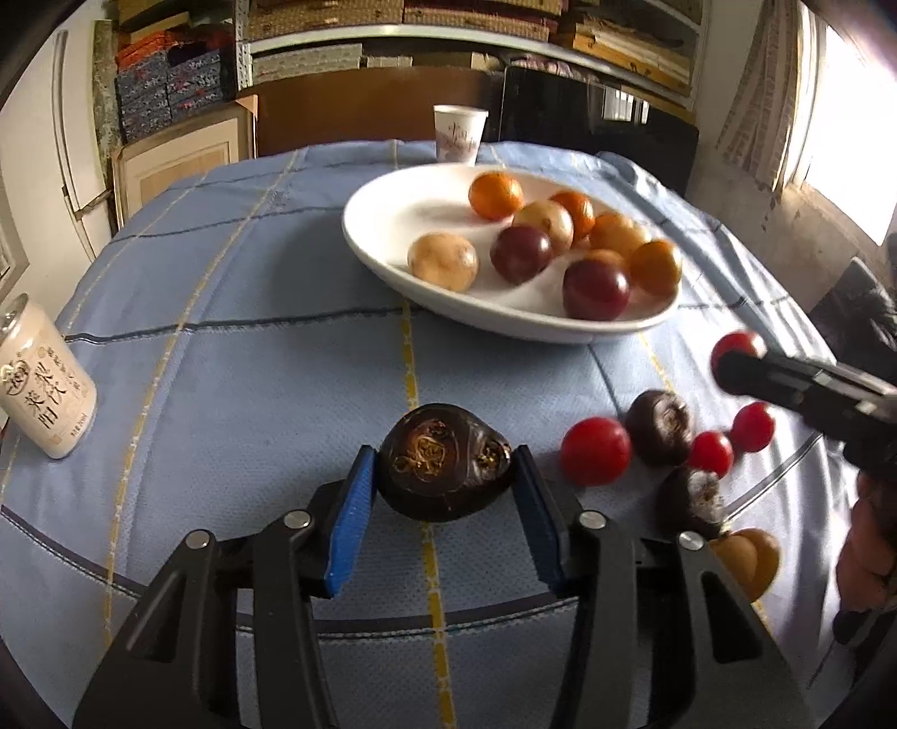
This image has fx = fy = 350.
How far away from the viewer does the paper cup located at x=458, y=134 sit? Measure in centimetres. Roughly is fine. Relative to the camera, the paper cup located at x=458, y=134 sits at a depth of 37 centimetres.
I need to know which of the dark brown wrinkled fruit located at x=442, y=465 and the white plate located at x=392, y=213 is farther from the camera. Of the dark brown wrinkled fruit located at x=442, y=465 and the white plate located at x=392, y=213, the one with the larger depth is the white plate.
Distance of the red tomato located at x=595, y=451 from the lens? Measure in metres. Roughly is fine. The red tomato located at x=595, y=451 has a depth from the camera of 0.13 metres.
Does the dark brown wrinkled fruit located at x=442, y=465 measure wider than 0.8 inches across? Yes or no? Yes.
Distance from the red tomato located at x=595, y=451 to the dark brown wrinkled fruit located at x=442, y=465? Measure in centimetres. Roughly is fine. The 3D distance between the dark brown wrinkled fruit located at x=442, y=465 and the red tomato located at x=595, y=451 comes to 6 centimetres.
